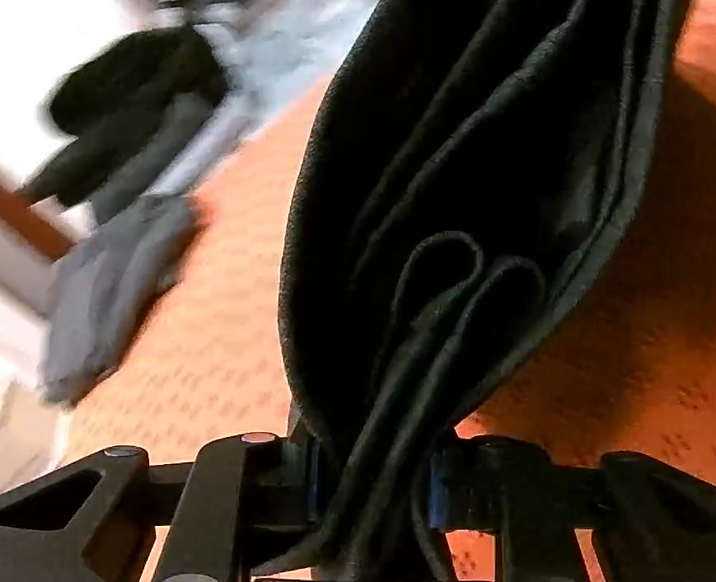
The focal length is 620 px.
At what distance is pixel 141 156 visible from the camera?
26.78 inches

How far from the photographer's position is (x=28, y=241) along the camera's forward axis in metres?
3.62

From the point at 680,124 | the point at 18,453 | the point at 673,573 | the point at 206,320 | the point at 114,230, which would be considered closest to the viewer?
the point at 673,573

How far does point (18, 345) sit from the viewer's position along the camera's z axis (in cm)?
273.6

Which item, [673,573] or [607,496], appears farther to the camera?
[607,496]

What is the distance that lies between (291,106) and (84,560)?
66.4cm

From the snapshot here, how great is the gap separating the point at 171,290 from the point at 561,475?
53.6cm

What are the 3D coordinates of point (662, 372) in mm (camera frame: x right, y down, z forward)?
(119, 33, 222)

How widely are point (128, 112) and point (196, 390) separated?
38.4 centimetres

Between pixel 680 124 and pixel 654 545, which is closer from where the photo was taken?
pixel 654 545

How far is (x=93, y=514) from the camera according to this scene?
7.5 cm

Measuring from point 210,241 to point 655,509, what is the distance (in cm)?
55.5

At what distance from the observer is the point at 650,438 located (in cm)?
21.0

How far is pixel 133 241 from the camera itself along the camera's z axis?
2.003 ft

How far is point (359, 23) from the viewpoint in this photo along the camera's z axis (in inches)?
27.80

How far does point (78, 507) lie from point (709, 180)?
279mm

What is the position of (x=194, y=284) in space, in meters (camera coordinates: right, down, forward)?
(-0.151, -0.005, 0.558)

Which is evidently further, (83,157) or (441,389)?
(83,157)

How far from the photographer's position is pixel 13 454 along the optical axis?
2565 millimetres

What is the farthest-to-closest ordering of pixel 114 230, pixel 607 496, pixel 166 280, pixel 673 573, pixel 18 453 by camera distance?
pixel 18 453
pixel 114 230
pixel 166 280
pixel 607 496
pixel 673 573

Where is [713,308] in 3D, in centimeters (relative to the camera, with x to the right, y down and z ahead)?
(14.3, 0.8, 22.0)

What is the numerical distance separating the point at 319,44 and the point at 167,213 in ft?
1.01

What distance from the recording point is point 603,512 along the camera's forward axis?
82 millimetres
